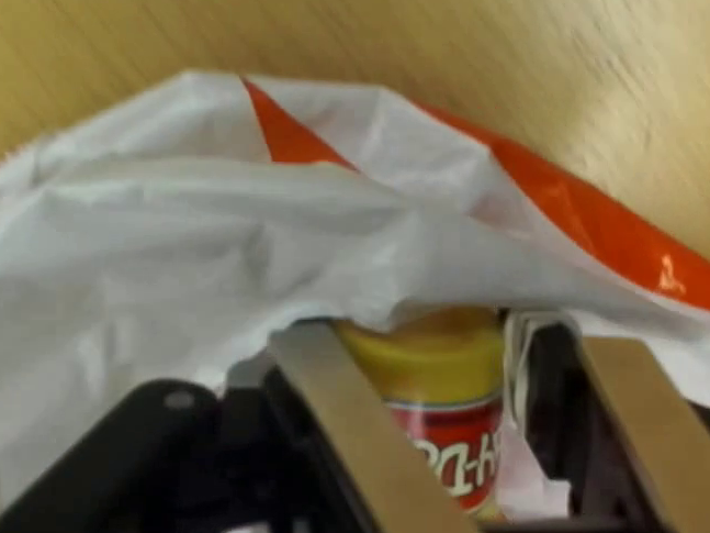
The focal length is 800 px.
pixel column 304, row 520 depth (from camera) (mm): 106
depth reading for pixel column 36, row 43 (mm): 219
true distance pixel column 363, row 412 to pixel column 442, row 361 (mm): 41
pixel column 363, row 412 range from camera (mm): 111
